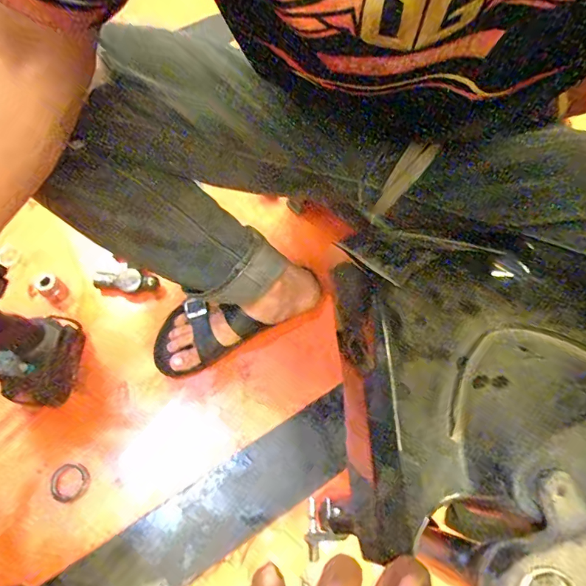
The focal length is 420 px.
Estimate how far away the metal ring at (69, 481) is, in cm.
57.9
